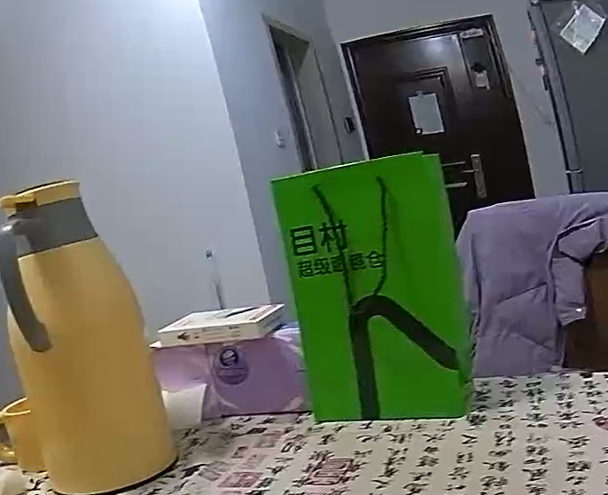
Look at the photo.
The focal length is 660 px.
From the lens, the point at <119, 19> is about 314.8 centimeters away.
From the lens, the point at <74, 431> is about 60.3 centimeters away.
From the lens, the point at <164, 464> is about 64.6 centimeters away.
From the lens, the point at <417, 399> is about 69.0 centimeters away.
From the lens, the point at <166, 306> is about 325.4 centimeters away.
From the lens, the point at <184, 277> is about 320.5 centimeters away.
